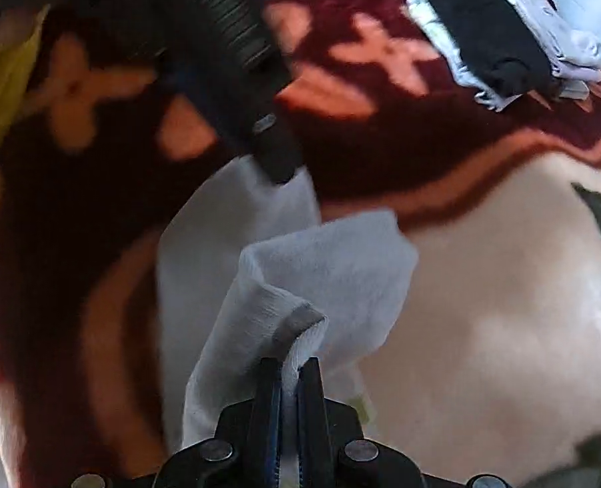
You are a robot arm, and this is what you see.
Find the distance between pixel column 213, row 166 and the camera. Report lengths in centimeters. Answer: about 22.4cm
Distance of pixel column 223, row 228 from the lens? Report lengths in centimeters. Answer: about 19.7cm
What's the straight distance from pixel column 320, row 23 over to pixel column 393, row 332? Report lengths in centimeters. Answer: about 25.2cm
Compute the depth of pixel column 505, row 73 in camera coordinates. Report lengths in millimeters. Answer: about 273mm
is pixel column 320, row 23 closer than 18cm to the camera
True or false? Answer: false
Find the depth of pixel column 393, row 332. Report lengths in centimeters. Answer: about 19.8cm
